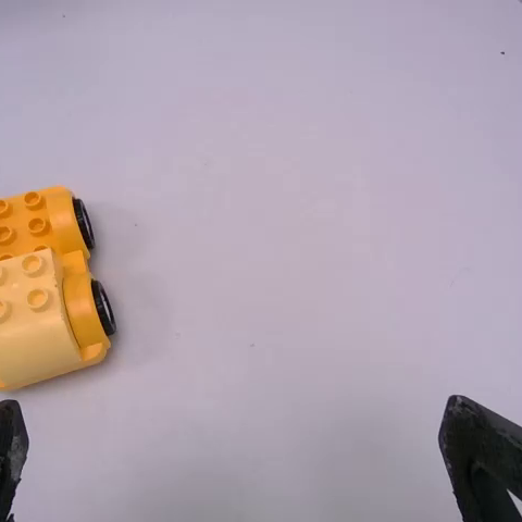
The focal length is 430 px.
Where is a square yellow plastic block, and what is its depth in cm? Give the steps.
Location: (30, 347)
Endpoints: (12, 258), (38, 379)
Apparent size = sqrt((38 - 12)^2 + (379 - 258)^2) = 124 px
Real size: about 5.2 cm
Distance = focal length * real size / apparent size = 430 * 5.2 / 124 = 18.0 cm
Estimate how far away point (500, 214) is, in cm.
24.9
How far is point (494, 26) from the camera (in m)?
0.33
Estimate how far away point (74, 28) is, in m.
0.30
